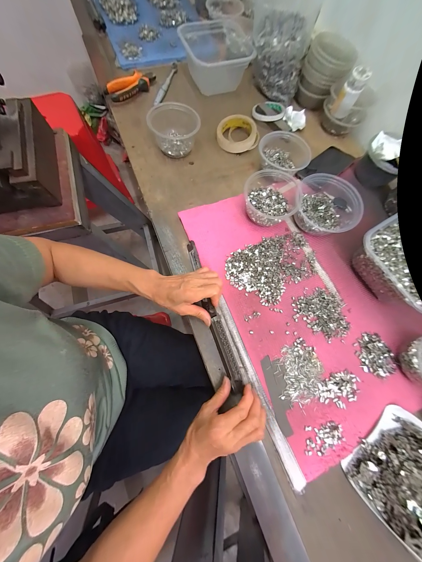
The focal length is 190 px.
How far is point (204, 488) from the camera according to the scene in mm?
501

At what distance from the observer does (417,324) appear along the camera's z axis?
14.66 inches

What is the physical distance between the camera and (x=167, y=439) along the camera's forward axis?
0.435m

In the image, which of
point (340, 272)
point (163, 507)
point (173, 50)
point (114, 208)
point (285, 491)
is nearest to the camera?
point (163, 507)

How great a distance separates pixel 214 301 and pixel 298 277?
19.1 centimetres

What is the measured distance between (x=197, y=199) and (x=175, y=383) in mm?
450

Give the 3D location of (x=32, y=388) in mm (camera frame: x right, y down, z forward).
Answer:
(-188, 114, 196)

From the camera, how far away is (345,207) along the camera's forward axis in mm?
436

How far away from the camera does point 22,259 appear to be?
24.2 centimetres

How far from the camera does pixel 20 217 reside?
1.402ft

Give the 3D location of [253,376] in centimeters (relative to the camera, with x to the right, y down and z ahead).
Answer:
(7.6, 16.8, 32.9)

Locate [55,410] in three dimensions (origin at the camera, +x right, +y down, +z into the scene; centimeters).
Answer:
(-17.8, 14.8, 21.3)

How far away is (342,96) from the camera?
1.484 ft

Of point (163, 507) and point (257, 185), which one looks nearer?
point (163, 507)

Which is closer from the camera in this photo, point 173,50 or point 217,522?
point 217,522

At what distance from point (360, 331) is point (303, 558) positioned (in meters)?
0.354

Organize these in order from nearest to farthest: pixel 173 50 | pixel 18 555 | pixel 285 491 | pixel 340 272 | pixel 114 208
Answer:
1. pixel 18 555
2. pixel 285 491
3. pixel 340 272
4. pixel 173 50
5. pixel 114 208

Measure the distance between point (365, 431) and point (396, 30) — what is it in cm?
86.7

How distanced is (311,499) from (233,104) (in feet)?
2.874

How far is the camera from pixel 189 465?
0.269 metres

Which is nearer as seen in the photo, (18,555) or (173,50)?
(18,555)

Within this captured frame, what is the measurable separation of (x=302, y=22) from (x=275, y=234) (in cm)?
58.0

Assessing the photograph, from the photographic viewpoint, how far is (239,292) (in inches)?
14.52
